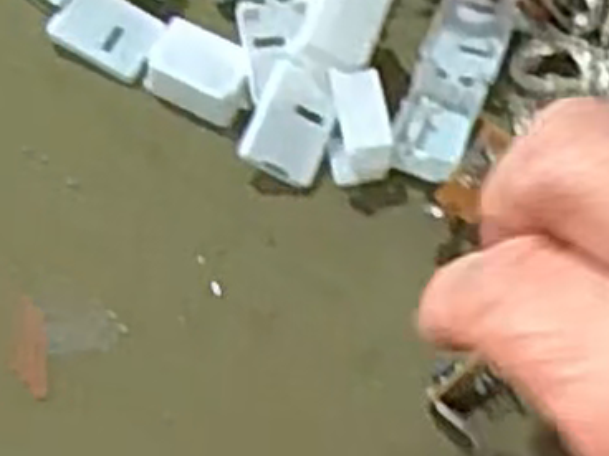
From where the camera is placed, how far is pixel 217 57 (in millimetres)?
312

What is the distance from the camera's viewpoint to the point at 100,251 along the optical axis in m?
0.299

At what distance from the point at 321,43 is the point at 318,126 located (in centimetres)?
2.0

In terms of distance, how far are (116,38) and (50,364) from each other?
9.0 centimetres

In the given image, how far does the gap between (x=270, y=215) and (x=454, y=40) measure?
0.068m

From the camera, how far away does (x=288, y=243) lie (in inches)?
12.04

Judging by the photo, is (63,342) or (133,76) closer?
(63,342)

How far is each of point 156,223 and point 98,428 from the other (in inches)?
2.08

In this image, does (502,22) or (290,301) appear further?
(502,22)

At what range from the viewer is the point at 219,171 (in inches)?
12.29

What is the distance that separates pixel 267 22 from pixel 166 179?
0.157ft

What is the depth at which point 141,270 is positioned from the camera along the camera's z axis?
0.299 m

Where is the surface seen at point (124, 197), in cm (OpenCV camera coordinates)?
(-4.5, -0.8, 30.7)

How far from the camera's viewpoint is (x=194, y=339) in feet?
0.960

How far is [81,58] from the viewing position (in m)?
0.321

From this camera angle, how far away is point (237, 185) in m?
0.311

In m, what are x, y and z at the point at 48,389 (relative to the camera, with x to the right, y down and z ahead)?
(-0.059, 0.037, 0.285)

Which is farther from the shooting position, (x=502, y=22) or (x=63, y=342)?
(x=502, y=22)

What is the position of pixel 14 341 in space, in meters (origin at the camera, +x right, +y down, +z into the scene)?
(-0.068, 0.027, 0.290)

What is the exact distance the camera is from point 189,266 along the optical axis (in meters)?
0.301

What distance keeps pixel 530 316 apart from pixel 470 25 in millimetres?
147
